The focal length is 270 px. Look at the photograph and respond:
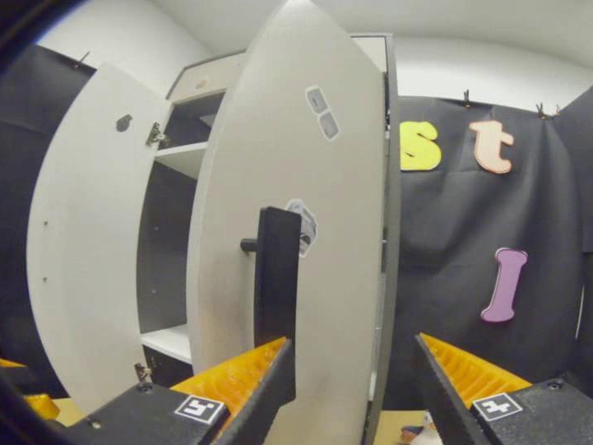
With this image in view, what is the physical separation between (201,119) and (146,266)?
1.443 ft

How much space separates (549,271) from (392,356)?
0.657 m

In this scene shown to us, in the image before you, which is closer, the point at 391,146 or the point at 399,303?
the point at 391,146

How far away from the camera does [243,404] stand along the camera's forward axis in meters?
0.079

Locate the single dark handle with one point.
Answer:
(275, 273)

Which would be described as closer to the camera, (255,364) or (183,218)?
(255,364)

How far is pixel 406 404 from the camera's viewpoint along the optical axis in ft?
2.235

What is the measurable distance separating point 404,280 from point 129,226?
792mm

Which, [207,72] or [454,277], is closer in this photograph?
[207,72]

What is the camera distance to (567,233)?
21.38 inches

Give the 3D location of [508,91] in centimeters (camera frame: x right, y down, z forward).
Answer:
(90.9, -71.5, 75.7)

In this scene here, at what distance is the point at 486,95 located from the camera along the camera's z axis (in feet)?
2.636

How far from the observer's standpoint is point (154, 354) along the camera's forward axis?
49.9 cm

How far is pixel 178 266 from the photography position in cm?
63.5

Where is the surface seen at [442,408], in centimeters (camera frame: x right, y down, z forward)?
(5.5, 8.7, 6.9)

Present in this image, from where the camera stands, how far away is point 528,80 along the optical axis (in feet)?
2.333

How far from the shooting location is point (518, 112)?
2.352 feet

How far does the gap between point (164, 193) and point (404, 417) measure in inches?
42.24
